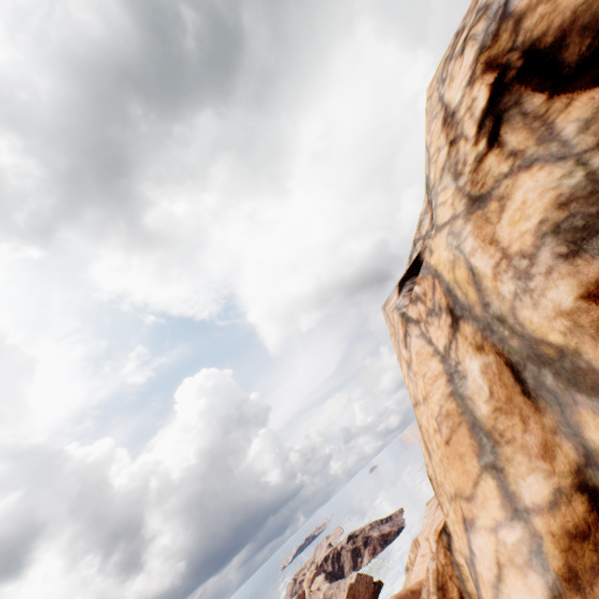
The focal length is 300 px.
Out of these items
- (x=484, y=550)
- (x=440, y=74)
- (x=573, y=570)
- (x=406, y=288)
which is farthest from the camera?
(x=406, y=288)

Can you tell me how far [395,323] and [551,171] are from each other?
4.04 m

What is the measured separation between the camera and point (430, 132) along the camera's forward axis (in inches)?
196

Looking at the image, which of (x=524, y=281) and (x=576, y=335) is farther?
(x=524, y=281)

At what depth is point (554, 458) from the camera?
2.47 meters

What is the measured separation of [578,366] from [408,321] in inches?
120

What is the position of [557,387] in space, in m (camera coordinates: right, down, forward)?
(2.01, 0.69, 2.33)

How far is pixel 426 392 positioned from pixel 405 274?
3.69 m

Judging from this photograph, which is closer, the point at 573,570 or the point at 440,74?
the point at 573,570

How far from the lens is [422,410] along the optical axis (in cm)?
489

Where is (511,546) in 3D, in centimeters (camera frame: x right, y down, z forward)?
(184, 214, 260)

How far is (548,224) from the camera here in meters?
2.30

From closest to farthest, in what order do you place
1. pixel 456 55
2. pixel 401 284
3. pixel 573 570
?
1. pixel 573 570
2. pixel 456 55
3. pixel 401 284

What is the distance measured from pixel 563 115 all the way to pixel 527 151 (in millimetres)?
331

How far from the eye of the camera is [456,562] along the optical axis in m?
8.07

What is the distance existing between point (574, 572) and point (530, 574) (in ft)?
1.23

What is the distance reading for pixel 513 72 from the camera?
306 cm

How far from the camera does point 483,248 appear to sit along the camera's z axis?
2.91 metres

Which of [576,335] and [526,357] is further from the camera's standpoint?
[526,357]

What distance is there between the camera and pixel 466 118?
3.54 meters

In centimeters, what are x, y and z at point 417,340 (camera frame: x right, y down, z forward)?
(186, 64, 471)

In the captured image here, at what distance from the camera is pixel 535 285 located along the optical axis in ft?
7.56

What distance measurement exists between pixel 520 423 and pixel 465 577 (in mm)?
8161
